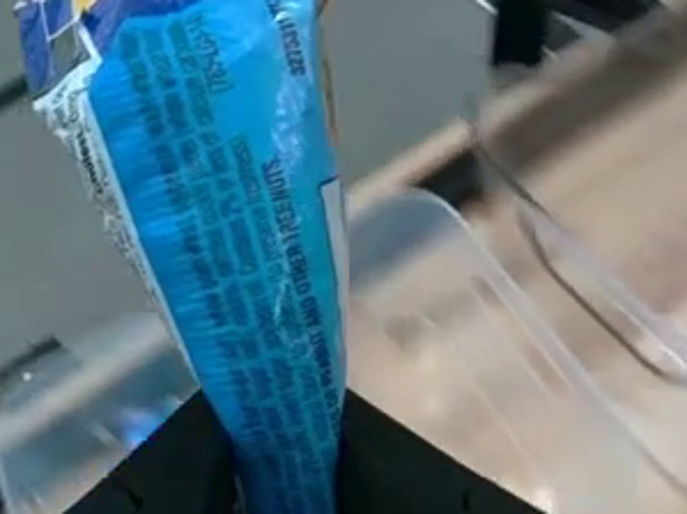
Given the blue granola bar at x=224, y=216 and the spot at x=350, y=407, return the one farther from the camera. That would be the spot at x=350, y=407.
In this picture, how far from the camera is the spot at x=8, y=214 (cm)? 150.8cm from the camera.
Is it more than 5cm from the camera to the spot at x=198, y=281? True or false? True
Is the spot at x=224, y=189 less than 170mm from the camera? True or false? True
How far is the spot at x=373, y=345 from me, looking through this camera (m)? Roughly 0.353m from the viewpoint.
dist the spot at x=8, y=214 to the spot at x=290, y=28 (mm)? Straight line: 1604mm.
